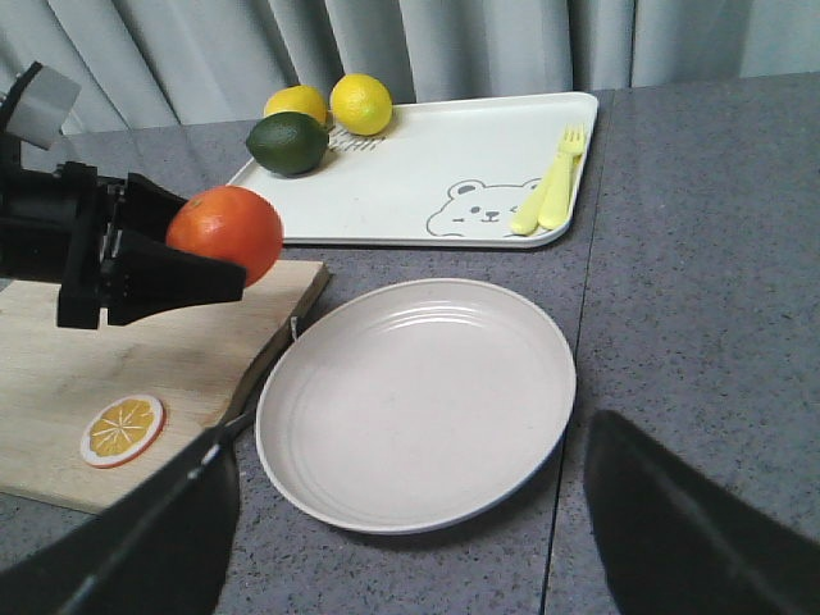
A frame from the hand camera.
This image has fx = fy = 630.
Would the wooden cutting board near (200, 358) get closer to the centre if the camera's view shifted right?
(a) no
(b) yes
a
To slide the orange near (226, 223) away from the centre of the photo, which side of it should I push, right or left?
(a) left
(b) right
b
